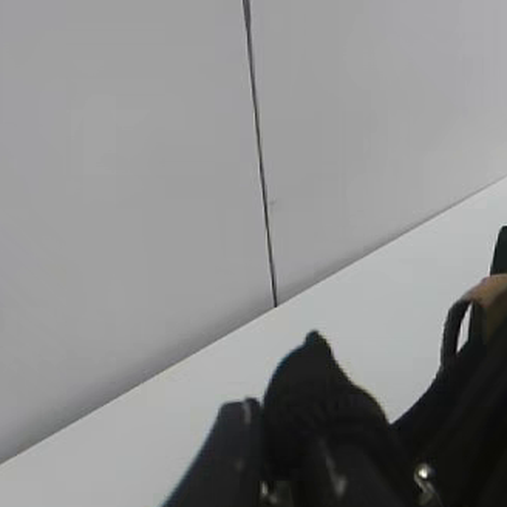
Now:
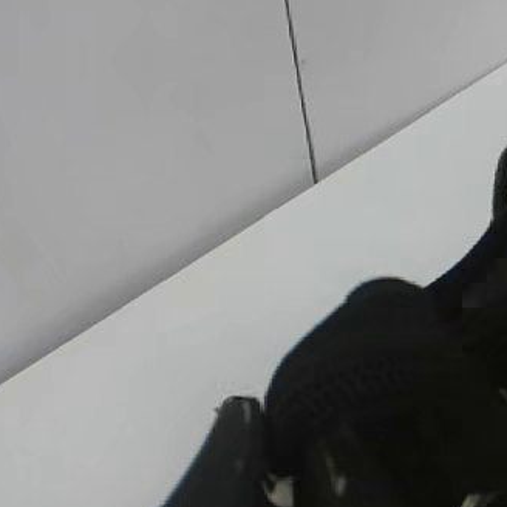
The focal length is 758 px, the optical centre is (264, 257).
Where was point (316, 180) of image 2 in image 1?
[276, 303]
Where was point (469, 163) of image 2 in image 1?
[422, 297]
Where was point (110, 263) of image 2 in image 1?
[69, 375]
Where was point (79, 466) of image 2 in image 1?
out of view
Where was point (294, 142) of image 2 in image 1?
[258, 266]
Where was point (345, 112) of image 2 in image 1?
[308, 239]
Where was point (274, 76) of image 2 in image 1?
[243, 204]
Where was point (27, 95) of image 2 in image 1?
[5, 210]
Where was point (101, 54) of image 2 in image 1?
[81, 176]
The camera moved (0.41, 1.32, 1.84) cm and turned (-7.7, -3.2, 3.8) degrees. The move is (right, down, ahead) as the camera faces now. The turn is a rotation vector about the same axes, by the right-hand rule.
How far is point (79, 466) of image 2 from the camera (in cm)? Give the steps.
In image 1: out of view, so can't triangulate
Depth by eye ≈ 42.2 cm
